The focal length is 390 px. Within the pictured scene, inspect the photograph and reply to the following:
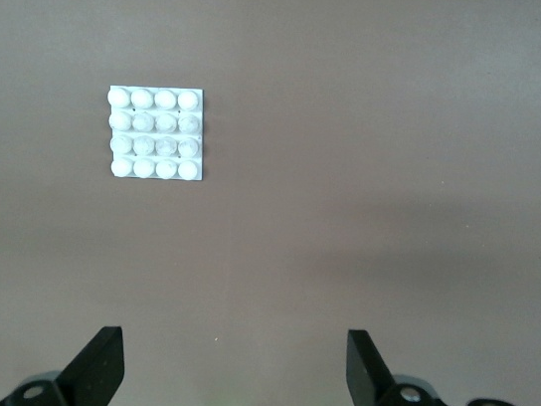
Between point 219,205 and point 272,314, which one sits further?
point 272,314

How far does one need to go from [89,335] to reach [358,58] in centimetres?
59.6

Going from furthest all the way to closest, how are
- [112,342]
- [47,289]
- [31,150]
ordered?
[47,289], [31,150], [112,342]

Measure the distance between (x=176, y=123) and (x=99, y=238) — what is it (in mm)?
216

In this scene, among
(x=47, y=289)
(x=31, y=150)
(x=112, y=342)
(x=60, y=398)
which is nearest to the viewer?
(x=60, y=398)

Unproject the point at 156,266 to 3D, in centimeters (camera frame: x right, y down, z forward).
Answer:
(-17.6, 9.8, 59.3)

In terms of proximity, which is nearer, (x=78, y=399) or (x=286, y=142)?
(x=78, y=399)

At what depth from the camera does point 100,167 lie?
1.831ft

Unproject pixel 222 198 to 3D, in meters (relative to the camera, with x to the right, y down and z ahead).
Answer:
(-0.071, -0.007, 0.567)

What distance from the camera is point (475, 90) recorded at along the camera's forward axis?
0.525m

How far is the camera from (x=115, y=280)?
23.61 inches

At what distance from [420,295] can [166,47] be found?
52.1 centimetres

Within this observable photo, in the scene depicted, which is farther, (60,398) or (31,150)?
(31,150)

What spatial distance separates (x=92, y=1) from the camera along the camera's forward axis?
50.3 centimetres

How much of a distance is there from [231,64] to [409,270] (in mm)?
400

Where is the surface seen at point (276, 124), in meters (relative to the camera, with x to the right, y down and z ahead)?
(0.009, -0.110, 0.540)

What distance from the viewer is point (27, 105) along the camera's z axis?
21.13 inches

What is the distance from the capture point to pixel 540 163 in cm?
54.8

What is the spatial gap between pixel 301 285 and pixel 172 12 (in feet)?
1.414

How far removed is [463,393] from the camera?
2.097ft

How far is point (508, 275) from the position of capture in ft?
1.932

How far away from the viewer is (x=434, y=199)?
1.845ft

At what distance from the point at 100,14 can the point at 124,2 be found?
3.7cm
